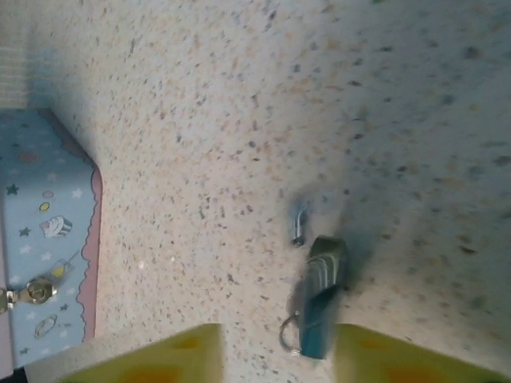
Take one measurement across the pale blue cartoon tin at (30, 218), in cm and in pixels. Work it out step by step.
True size ≈ 19.6 cm
Endpoints: (30, 110), (30, 362)
Apparent size = 362 - 110 = 252 px
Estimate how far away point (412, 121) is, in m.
0.095
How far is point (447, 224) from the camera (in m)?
0.093
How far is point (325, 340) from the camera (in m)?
0.114
